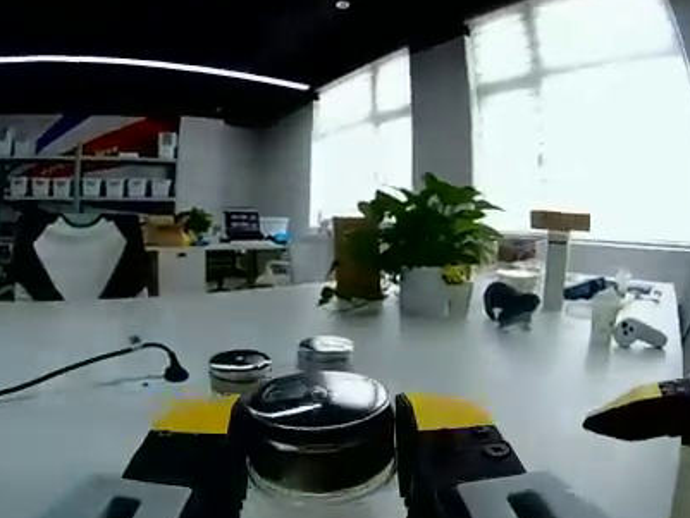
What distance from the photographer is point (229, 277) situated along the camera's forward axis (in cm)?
366.1

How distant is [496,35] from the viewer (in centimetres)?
222.1

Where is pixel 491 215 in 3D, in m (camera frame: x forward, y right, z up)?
(2.464, 1.063, 0.300)

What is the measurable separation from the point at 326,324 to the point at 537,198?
1.972 meters

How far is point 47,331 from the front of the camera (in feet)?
1.818

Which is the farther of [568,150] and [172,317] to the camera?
[568,150]

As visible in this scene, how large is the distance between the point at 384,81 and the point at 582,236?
7.738 ft

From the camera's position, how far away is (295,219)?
4661 mm

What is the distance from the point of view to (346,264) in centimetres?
110.2

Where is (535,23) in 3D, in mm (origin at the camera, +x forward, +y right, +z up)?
(1926, 1411, 1654)

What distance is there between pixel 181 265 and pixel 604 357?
2695 millimetres

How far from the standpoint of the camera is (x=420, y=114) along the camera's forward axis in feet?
9.366

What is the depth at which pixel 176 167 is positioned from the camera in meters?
4.448

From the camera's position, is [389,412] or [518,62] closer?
[389,412]

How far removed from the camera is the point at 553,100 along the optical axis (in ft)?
6.458

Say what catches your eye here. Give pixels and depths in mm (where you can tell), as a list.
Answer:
- black cable [24, 384]
- clear glass seasoning bottle [317, 491]
- potted plant [424, 241]: 882 mm

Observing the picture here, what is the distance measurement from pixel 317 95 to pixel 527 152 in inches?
112.41

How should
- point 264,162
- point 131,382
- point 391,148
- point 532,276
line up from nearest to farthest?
point 131,382 → point 532,276 → point 391,148 → point 264,162
